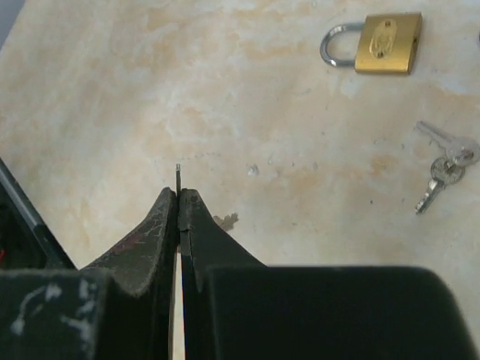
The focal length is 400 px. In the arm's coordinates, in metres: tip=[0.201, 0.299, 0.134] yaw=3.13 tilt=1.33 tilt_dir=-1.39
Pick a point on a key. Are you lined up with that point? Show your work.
Key: pixel (447, 173)
Where the gripper would land if it went straight down: (313, 239)
Error right in the image ~ 0.078 m
Error up in the image ~ 0.026 m
Image right, in the arm's axes = (cos(yaw), sin(yaw)) = (cos(3.13), sin(3.13)) = (-1.000, 0.012)
Image up, in the arm's axes = (-sin(yaw), cos(yaw)) = (-0.012, -1.000)
Move = error right * image right + error up * image up = 0.078 * (-1.000, 0.012) + 0.026 * (-0.012, -1.000) = (-0.078, -0.025) m
New position = tip + move = (0.201, 0.299) + (-0.078, -0.025) = (0.123, 0.274) m
Distance to move = sqrt((-0.078)**2 + (-0.025)**2) = 0.082 m
Lined up (within 0.02 m)? 0.082 >= 0.02, so no
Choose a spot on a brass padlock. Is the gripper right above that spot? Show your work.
Brass padlock: pixel (387, 46)
Where the gripper would land if it went straight down: (313, 239)
Error right in the image ~ 0.065 m
Error up in the image ~ 0.104 m
Image right, in the arm's axes = (cos(yaw), sin(yaw)) = (cos(3.13), sin(3.13)) = (-1.000, 0.012)
Image up, in the arm's axes = (-sin(yaw), cos(yaw)) = (-0.012, -1.000)
Move = error right * image right + error up * image up = 0.065 * (-1.000, 0.012) + 0.104 * (-0.012, -1.000) = (-0.066, -0.103) m
New position = tip + move = (0.201, 0.299) + (-0.066, -0.103) = (0.135, 0.196) m
Distance to move = sqrt((-0.066)**2 + (-0.103)**2) = 0.122 m
Lined up (within 0.02 m)? 0.122 >= 0.02, so no
